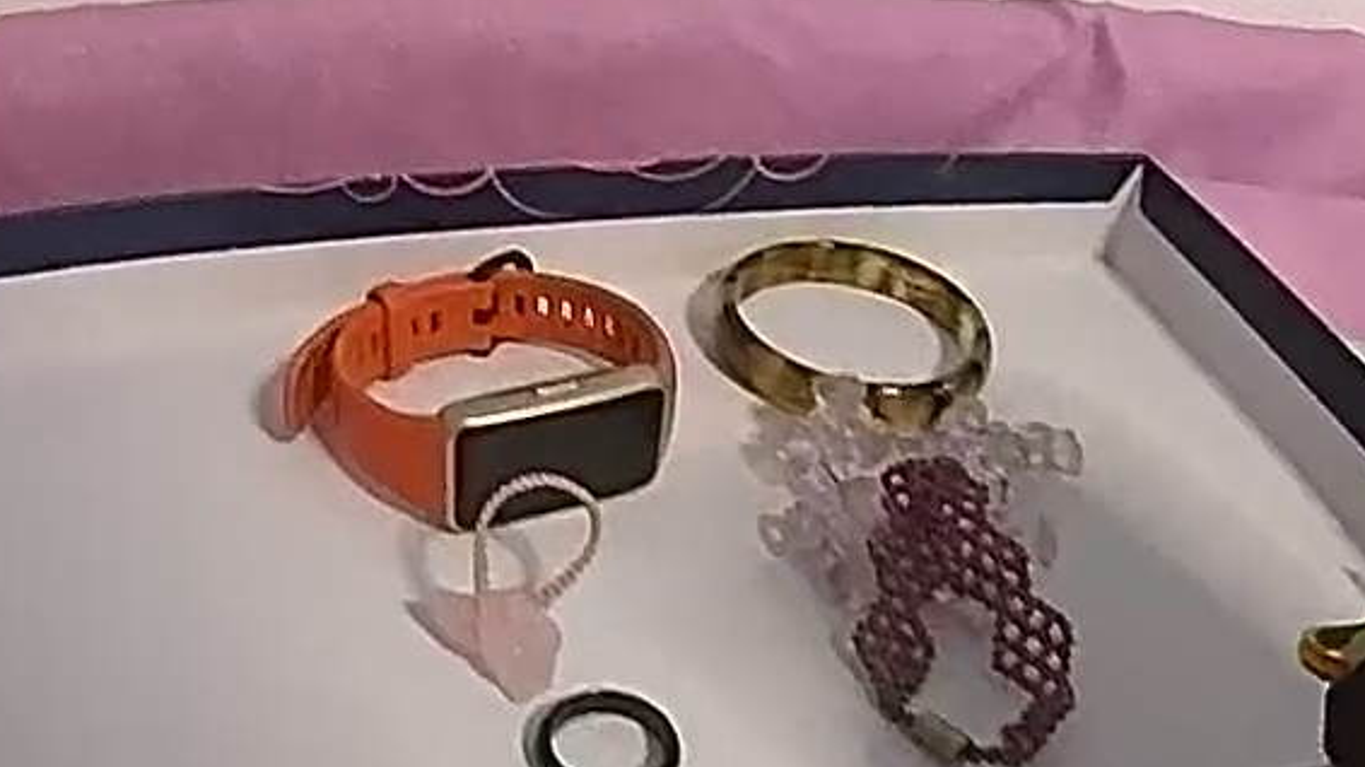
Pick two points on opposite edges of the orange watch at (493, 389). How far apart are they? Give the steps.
Real size ≈ 7.6 cm
Edges: (281, 433), (671, 353)
Apparent size = √((671 − 281)² + (433 − 353)²) = 398 px
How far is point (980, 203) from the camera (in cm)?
34.8
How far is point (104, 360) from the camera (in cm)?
27.9
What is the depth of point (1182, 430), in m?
0.320
